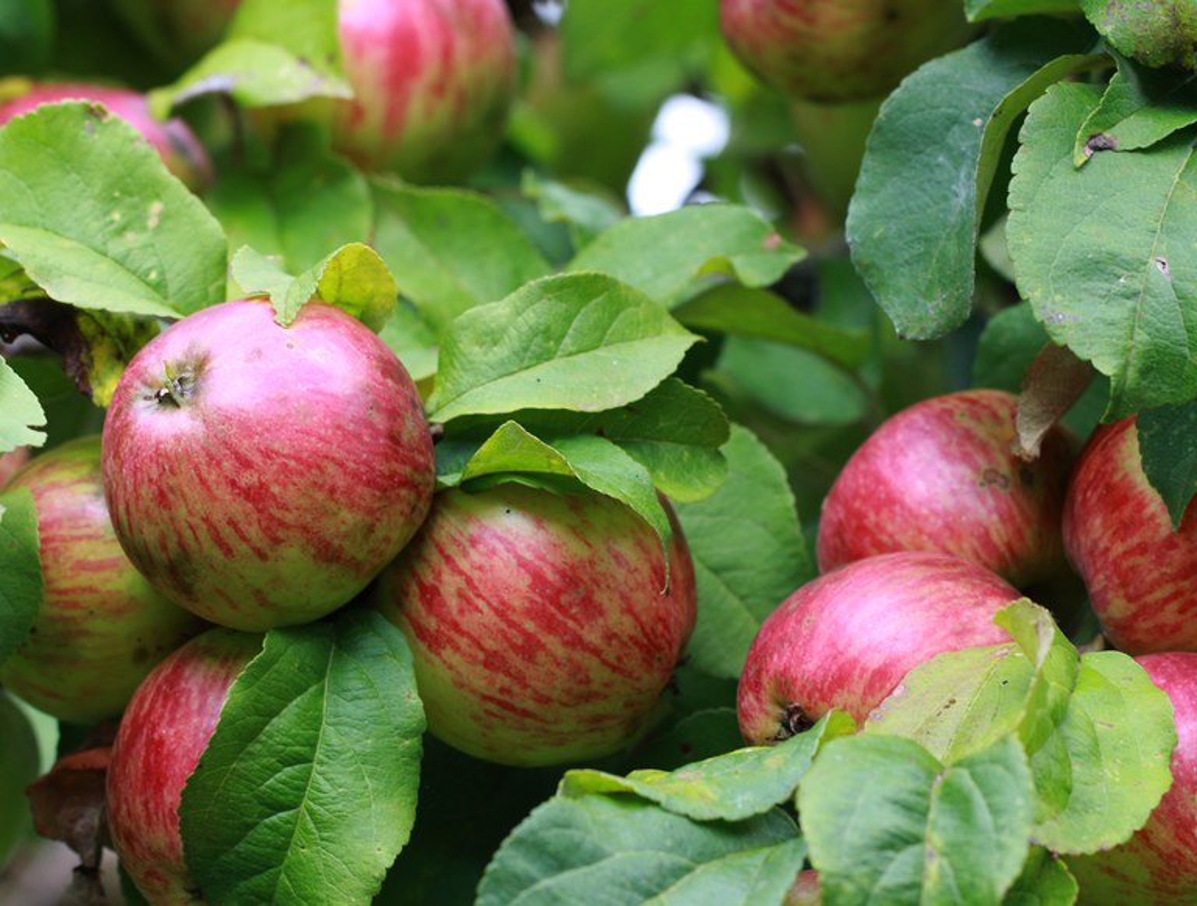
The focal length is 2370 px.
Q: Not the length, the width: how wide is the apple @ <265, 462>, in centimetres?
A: About 6.9 centimetres.
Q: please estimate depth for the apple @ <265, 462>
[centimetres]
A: About 48.8 centimetres.
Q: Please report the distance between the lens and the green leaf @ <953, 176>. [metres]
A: About 0.538 metres.
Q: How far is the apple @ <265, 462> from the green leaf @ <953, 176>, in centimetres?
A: About 17.0 centimetres.
